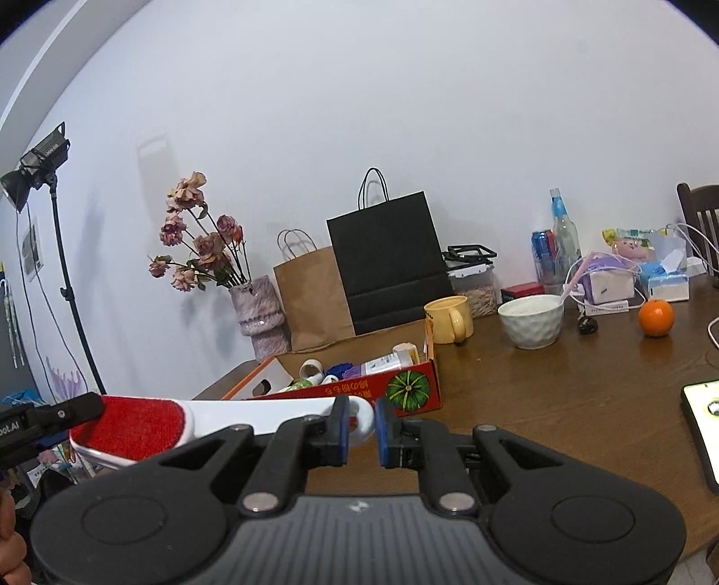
### What depth would a depth sensor at the camera report for the spot at pixel (326, 488)? Use a full sentence.
The distance from the camera to the spot at pixel (326, 488) comes out to 13.0 inches.

### Does the white bowl at (532, 319) fall at a range of less than 9 inches from the camera?
no

### What's the depth to the yellow mug at (449, 317)? Answer in a sentence.
Looking through the camera, the yellow mug at (449, 317) is about 25.5 inches away.

### How far off is the wooden table at (562, 391) from whoever took this picture? Answer in a sentence.
The wooden table at (562, 391) is at a depth of 14.2 inches.

### depth check: the spot at pixel (445, 411) vs the spot at pixel (537, 70), which is farther
Answer in a sentence.
Of the two, the spot at pixel (445, 411) and the spot at pixel (537, 70), the farther is the spot at pixel (537, 70).

### Not the pixel distance, the real one: how far is the yellow mug at (449, 317) from the white bowl at (532, 319)? Answer in a sentence.
The straight-line distance between the yellow mug at (449, 317) and the white bowl at (532, 319) is 7.8 inches.

### How far is the spot at pixel (381, 299) from where the picture was taken? Answer in a sentence.
The distance from the camera to the spot at pixel (381, 299) is 31.9 inches.

### nearer the camera? the spot at pixel (101, 202) or the spot at pixel (297, 464)
Answer in a sentence.
Of the two, the spot at pixel (101, 202) and the spot at pixel (297, 464), the one nearest the camera is the spot at pixel (297, 464).

